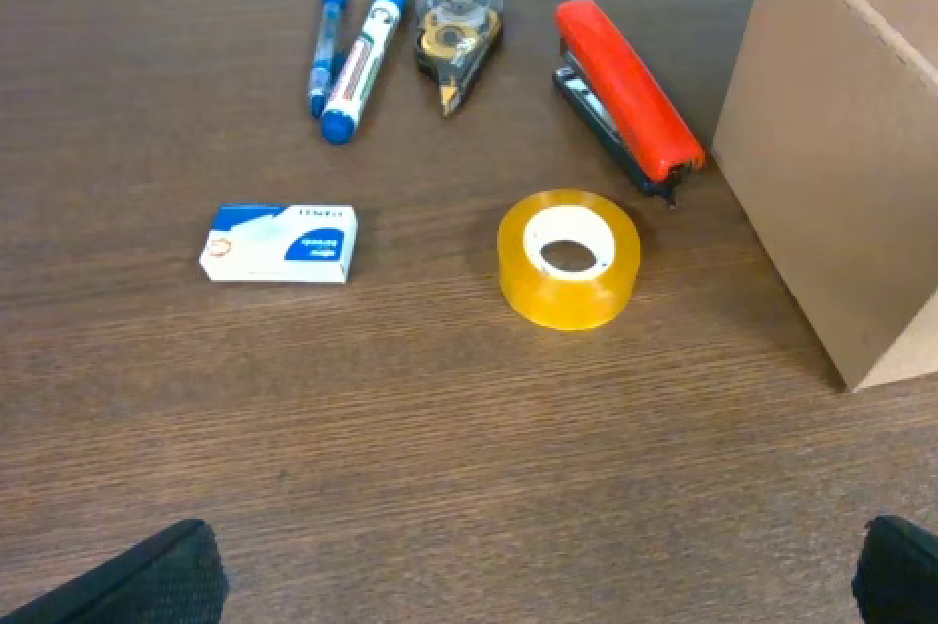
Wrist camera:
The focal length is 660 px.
Pushing the thin blue pen at pixel x=327, y=35 over toward the dark underside at pixel x=602, y=127: left or right, camera view? right
Is this statement true or false: the small white-and-blue rectangular packet at pixel x=280, y=242 is not to the left of the dark underside at pixel x=602, y=127? false
Reading the picture as a north-up map, is the dark underside at pixel x=602, y=127 further south than the small white-and-blue rectangular packet at pixel x=280, y=242? no
If the photo were rotated 360 degrees, which side would the thin blue pen at pixel x=327, y=35 end up on, left or right? left
